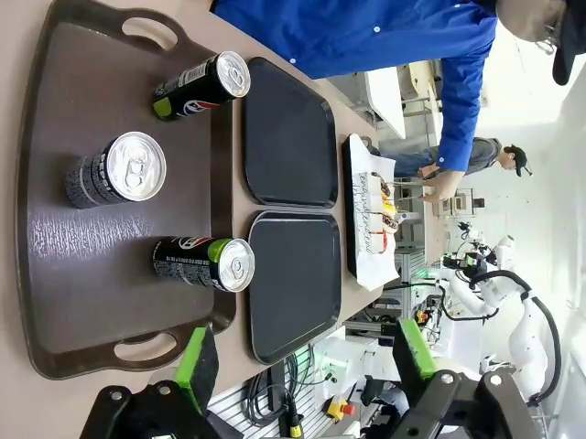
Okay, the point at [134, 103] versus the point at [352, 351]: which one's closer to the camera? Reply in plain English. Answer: Of the point at [134, 103] and the point at [352, 351], the lower depth value goes to the point at [134, 103].
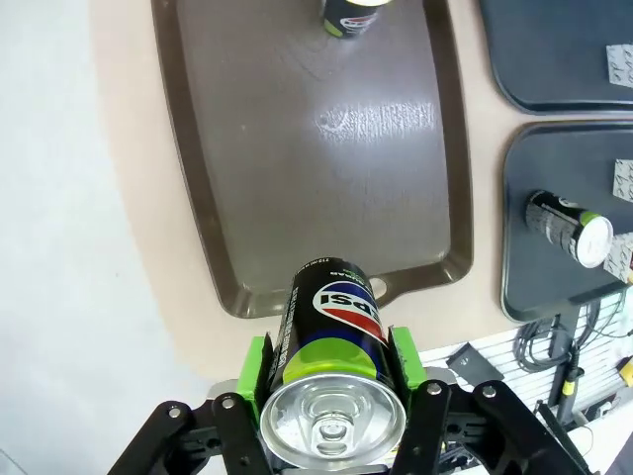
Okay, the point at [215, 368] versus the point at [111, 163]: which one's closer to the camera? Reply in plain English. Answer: Of the point at [215, 368] and the point at [111, 163], the lower depth value goes to the point at [111, 163].
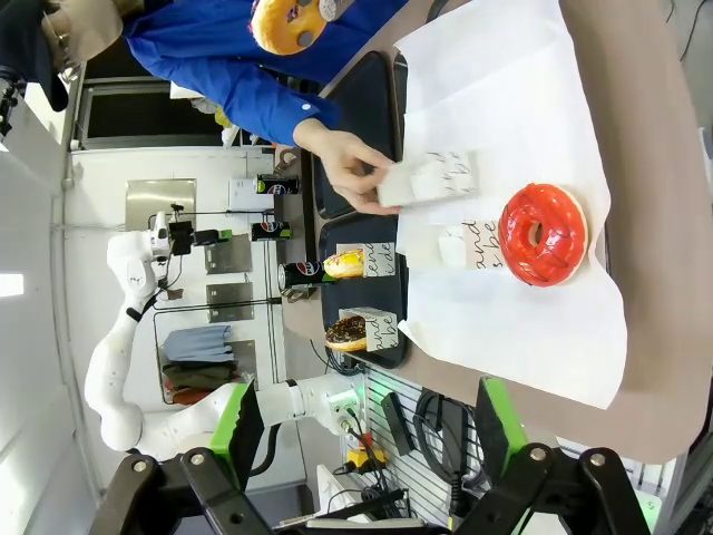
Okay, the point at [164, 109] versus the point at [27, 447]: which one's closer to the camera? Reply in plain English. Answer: Of the point at [164, 109] and the point at [27, 447], the lower depth value goes to the point at [27, 447].
